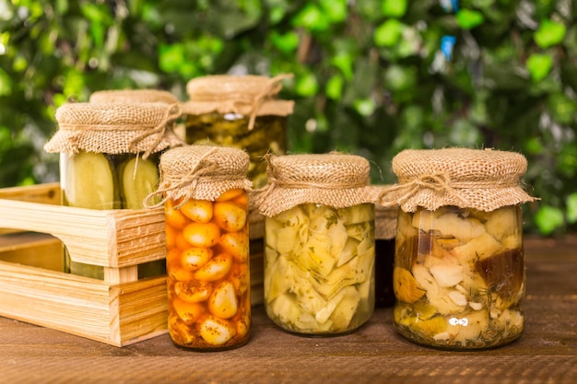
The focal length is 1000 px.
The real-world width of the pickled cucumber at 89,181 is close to 4.2 centimeters.
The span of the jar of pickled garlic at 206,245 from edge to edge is 5.9 centimeters.
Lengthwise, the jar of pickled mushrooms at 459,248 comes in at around 15.0 centimeters.
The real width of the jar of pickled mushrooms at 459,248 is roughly 9.4 centimeters.
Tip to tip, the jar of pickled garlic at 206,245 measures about 15.3 centimeters.
